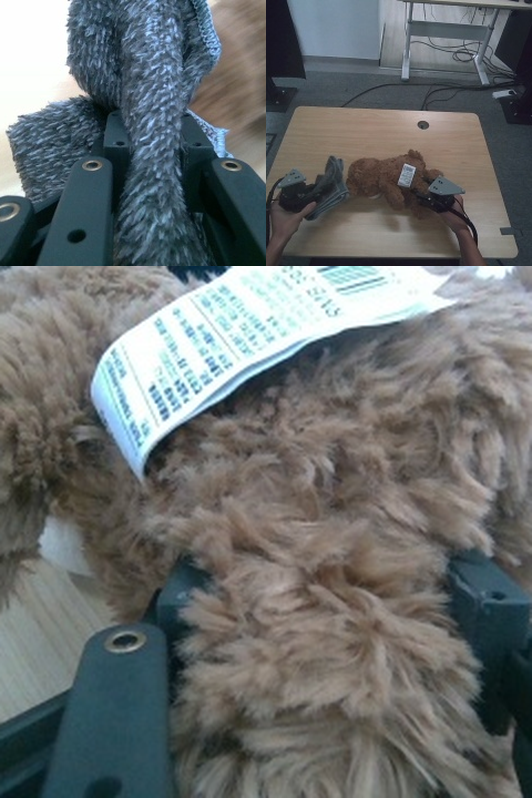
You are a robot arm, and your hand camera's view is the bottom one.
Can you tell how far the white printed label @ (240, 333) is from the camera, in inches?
3.5 inches

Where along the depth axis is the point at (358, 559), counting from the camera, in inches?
3.0 inches

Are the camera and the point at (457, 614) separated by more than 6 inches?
no

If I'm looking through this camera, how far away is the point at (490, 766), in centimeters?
6.8 centimeters

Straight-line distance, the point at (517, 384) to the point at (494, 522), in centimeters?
2.4 centimeters

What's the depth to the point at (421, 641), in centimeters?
7.1 centimeters

